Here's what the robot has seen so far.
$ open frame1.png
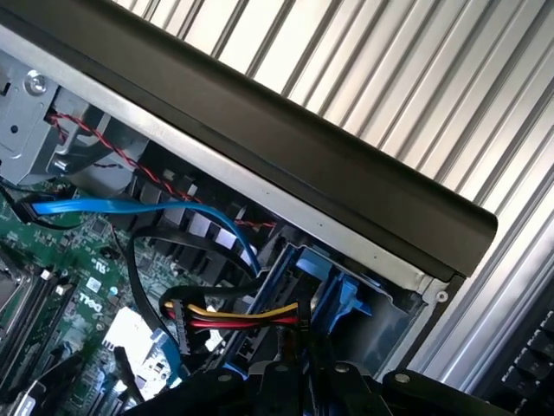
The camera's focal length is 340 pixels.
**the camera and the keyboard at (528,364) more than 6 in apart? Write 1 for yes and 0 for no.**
1

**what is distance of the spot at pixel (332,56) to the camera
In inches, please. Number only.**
12.3

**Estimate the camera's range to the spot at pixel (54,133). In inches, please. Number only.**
9.6

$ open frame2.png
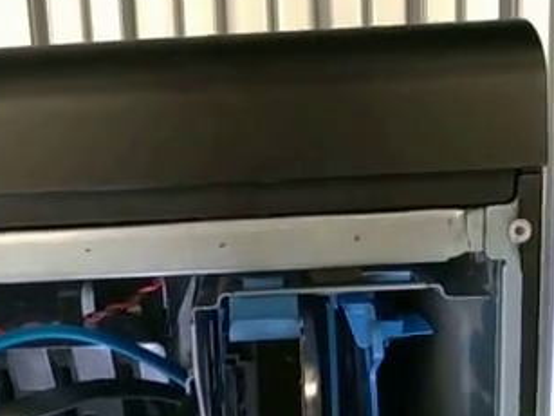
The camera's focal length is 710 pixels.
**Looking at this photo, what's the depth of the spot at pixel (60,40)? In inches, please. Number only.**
12.1

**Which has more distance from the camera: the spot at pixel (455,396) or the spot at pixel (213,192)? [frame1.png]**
spot at pixel (213,192)

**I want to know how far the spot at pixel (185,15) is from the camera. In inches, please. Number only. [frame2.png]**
12.2

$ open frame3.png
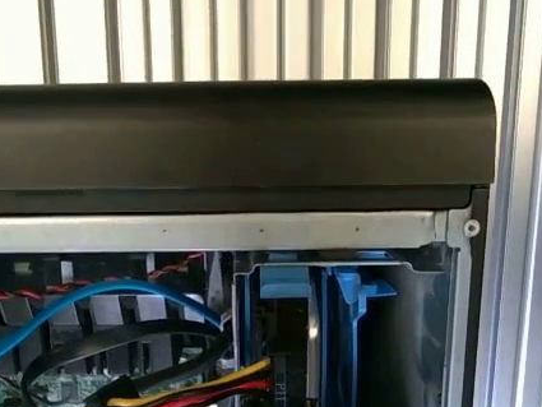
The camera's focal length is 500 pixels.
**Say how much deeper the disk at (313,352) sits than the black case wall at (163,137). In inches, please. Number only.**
1.2

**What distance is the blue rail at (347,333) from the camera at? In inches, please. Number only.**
7.6

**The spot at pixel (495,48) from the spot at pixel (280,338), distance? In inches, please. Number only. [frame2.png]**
3.0

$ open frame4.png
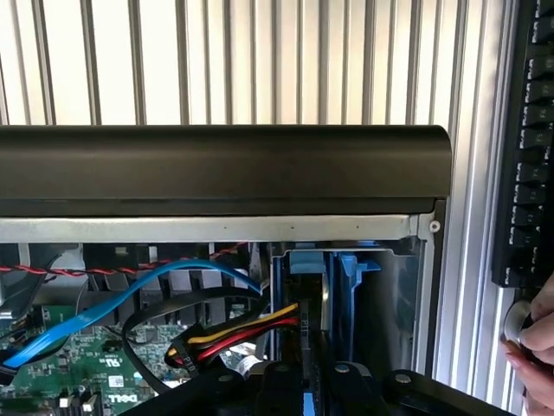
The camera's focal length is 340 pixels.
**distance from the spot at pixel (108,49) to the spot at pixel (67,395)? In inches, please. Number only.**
12.2

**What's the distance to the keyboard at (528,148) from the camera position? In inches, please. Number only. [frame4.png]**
11.3

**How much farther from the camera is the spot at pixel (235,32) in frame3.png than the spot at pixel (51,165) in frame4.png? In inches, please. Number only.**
6.6

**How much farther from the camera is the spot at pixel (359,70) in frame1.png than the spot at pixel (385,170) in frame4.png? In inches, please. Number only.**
6.7

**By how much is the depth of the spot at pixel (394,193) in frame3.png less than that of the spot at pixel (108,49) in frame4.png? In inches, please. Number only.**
5.6

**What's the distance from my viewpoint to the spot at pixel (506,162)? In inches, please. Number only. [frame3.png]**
12.8

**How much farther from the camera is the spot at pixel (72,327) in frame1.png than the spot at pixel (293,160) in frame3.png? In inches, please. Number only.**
7.8

